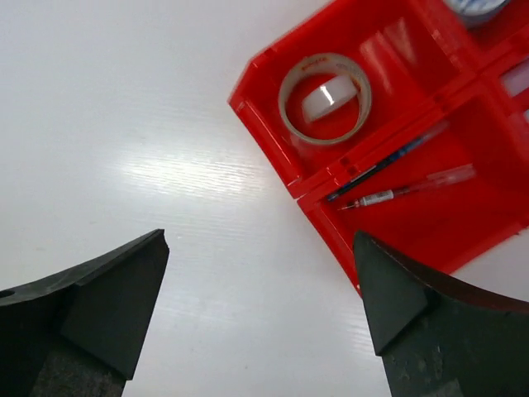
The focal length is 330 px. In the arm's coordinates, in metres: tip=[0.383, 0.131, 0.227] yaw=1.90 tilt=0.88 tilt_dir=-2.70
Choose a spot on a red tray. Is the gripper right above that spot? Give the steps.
Red tray: at (432, 74)
Going straight down, the gripper lands at: (293, 214)
Offset right in the picture ≈ 0.128 m
Offset up in the picture ≈ 0.131 m
Picture right, in the arm's axes = (cos(yaw), sin(yaw)) = (cos(1.90), sin(1.90)) = (-0.323, 0.946)
Picture up, in the arm's axes = (-sin(yaw), cos(yaw)) = (-0.946, -0.323)
Move = offset right * picture right + offset up * picture up = 0.128 * (-0.323, 0.946) + 0.131 * (-0.946, -0.323) = (-0.165, 0.079) m
Target = tip + move = (0.383, 0.131) + (-0.165, 0.079) = (0.218, 0.210) m
Distance to move = sqrt((-0.165)^2 + 0.079^2) = 0.183 m
Lined up (within 0.02 m)? 0.183 >= 0.02, so no
